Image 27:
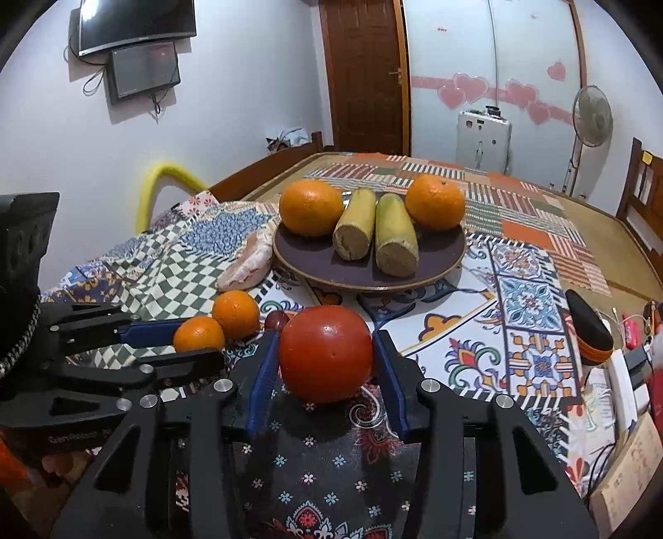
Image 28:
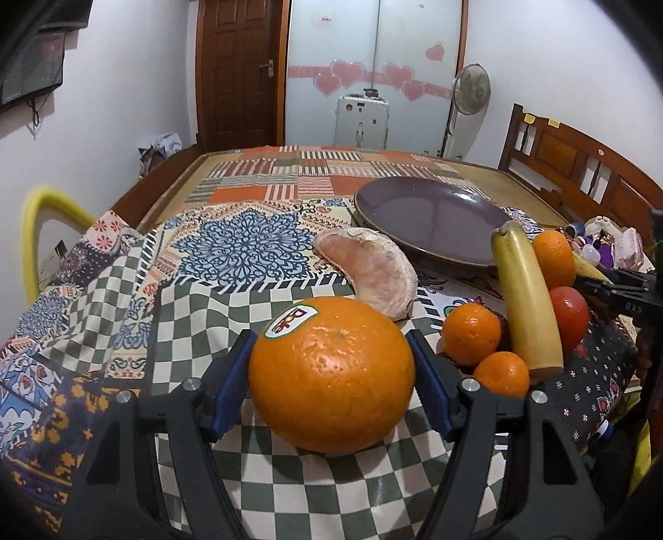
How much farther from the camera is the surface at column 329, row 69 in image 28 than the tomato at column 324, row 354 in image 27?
1461 mm
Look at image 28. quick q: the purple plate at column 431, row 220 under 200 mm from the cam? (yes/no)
no
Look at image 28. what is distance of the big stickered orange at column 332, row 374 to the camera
73 mm
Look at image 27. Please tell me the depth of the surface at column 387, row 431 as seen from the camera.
121 mm
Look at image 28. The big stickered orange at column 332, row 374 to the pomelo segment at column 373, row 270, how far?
112 mm
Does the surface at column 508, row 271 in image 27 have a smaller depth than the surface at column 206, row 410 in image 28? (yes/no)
no
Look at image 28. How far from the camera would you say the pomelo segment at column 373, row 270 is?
177 mm
